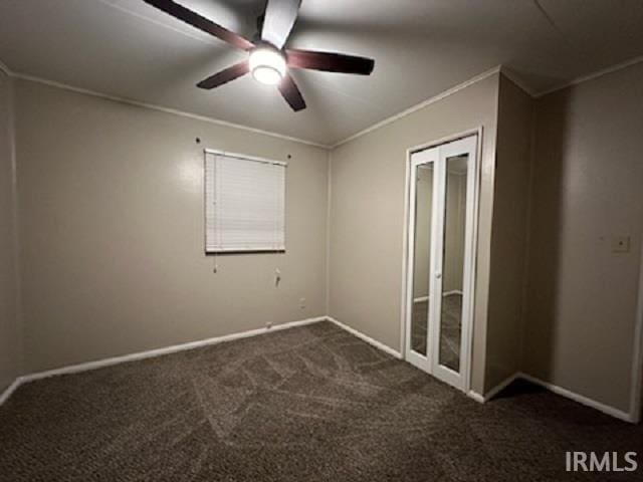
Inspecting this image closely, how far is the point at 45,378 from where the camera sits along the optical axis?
2.29 meters

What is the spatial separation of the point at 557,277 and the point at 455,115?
159 cm

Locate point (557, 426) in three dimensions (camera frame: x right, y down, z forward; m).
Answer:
(1.60, 1.26, 1.82)

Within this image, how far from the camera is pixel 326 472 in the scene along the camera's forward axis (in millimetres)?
1456

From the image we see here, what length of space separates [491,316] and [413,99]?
197 cm

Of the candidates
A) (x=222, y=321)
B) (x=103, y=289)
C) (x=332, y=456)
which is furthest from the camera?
(x=222, y=321)

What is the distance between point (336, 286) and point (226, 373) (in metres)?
1.77

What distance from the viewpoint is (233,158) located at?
309 centimetres

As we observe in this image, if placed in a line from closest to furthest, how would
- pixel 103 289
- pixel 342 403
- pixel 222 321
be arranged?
pixel 342 403, pixel 103 289, pixel 222 321

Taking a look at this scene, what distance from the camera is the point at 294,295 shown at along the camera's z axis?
142 inches

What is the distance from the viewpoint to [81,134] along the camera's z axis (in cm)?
237

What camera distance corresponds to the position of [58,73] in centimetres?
211

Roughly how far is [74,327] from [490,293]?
3.55 metres

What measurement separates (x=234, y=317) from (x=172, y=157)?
6.23ft

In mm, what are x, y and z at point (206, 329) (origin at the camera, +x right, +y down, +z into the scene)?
(-1298, 1003, 3016)

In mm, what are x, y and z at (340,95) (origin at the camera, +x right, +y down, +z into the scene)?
(166, -1297, 2389)

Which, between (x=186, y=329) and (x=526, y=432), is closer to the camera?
(x=526, y=432)

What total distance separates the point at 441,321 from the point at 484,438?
2.87ft

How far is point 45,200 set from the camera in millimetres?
2260

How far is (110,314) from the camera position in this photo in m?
2.54

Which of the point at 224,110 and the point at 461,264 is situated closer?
the point at 461,264

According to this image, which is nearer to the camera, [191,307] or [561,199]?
[561,199]

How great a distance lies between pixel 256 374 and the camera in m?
2.44
